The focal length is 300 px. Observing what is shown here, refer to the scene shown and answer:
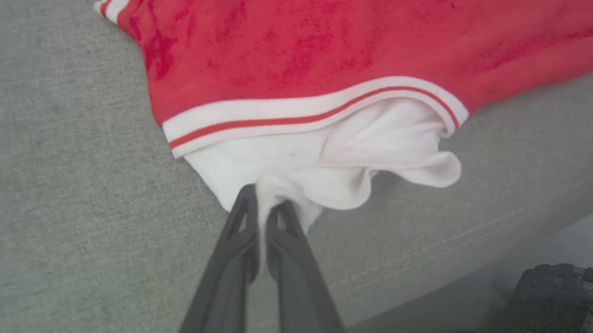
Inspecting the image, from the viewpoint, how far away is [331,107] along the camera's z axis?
6.14 inches

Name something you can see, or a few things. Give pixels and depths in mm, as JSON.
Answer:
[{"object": "garment", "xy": [314, 22], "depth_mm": 174}]

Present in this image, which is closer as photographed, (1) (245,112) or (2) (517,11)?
(1) (245,112)

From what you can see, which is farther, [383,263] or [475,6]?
[475,6]

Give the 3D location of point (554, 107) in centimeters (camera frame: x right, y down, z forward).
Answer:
(17.3, -4.0, 20.3)

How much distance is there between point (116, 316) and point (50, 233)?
1.86 inches

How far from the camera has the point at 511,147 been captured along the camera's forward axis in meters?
0.19

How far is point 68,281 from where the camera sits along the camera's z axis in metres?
0.12

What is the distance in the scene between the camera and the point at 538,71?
0.19 m

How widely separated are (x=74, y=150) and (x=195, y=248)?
74mm

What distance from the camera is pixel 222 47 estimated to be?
15.8 centimetres

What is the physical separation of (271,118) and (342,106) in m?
0.04

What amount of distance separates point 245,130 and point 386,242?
0.10 metres

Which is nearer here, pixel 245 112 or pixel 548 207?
pixel 245 112

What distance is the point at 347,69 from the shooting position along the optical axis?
16.8 centimetres

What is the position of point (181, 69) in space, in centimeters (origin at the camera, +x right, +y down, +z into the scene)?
(-5.9, -5.0, 14.9)

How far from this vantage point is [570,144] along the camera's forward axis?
0.661 feet

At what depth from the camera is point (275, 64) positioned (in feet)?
0.53
